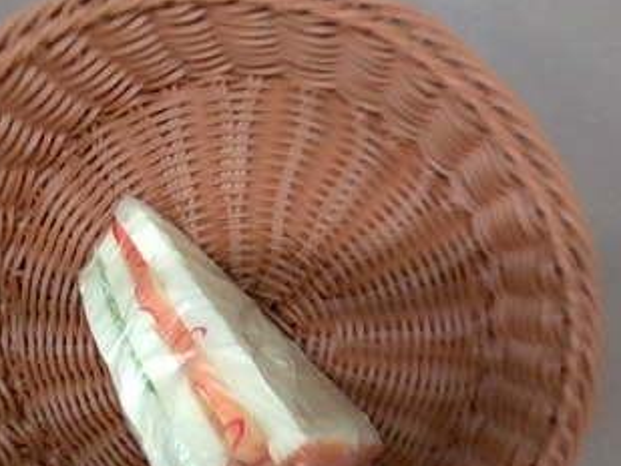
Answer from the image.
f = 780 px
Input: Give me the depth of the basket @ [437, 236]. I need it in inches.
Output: 13.3 inches
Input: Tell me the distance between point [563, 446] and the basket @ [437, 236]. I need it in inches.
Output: 4.0 inches
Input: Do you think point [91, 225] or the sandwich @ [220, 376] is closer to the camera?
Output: the sandwich @ [220, 376]
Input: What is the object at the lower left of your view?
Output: a wrapped sandwich
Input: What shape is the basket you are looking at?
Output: round, like a shallow bowl
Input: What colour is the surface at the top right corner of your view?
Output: The surface there is grey.
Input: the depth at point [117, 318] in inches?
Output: 11.9 inches
